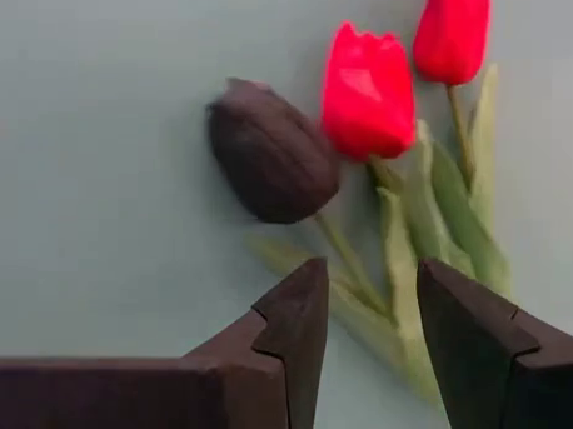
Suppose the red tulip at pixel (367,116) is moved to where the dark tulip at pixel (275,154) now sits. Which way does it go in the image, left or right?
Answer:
left
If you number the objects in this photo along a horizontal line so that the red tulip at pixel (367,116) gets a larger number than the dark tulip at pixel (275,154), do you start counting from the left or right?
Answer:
left
